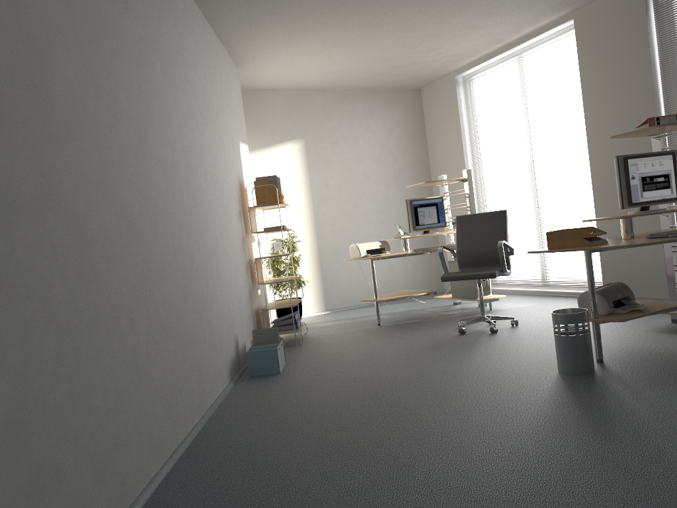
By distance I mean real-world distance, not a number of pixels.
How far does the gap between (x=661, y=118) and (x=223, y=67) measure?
380cm

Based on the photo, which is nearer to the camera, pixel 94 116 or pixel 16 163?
pixel 16 163

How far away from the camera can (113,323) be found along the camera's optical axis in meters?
2.38

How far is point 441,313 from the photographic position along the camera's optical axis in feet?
21.5

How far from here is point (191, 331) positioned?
11.4 feet

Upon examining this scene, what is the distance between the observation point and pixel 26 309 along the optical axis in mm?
1768

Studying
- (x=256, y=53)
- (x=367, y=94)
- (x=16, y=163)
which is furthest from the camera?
(x=367, y=94)

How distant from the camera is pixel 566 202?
6.67 metres

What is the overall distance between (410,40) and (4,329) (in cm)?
558

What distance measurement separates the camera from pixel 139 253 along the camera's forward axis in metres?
2.78

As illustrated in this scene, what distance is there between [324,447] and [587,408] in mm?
1300

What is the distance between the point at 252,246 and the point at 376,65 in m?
2.81

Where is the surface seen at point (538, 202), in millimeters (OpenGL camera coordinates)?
(2407, 617, -7055)

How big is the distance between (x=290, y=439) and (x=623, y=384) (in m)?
1.82

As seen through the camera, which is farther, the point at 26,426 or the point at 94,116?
the point at 94,116

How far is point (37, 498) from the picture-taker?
1.70 metres

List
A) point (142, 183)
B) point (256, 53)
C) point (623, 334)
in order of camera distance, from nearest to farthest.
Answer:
point (142, 183) → point (623, 334) → point (256, 53)

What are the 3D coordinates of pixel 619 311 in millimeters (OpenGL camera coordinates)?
(1787, -363, -3725)

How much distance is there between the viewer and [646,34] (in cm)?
537

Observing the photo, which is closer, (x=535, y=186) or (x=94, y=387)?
(x=94, y=387)

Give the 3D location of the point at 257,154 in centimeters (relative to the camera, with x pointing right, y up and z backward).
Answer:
(-103, 127, -747)

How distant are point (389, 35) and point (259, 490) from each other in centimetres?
497

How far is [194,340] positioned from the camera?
11.5ft
